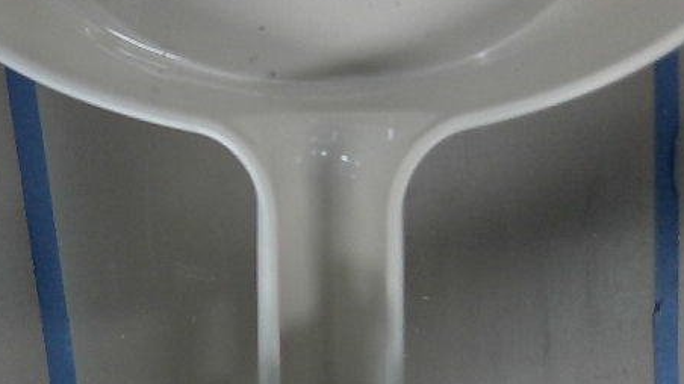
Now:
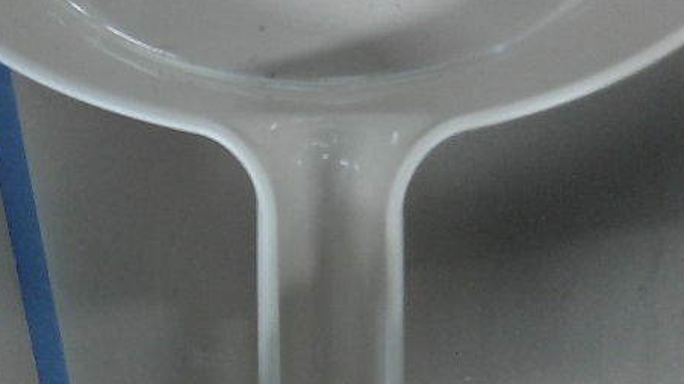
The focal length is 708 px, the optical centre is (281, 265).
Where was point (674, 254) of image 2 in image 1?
[607, 190]
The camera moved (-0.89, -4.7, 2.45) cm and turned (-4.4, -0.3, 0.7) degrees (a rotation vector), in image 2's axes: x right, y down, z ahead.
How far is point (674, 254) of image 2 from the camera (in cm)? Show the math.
Match in image 1: (607, 190)
Lens distortion: small
With the camera's turn undone = (607, 190) rotated by (4.4, 0.3, -0.7) degrees = (614, 130)
Parallax in y = 130 − 254 = -124 px
Pixels from centre = 130 − 265 = -135 px
Depth = (focal length × move down − pixels from centre × move ahead) / parallax = (708 × (-4.7) − (-135) × 2.45) / (-124) = (-3327.6 − (-330.75)) / (-124) = -2996.85 / (-124) = 24.2 cm
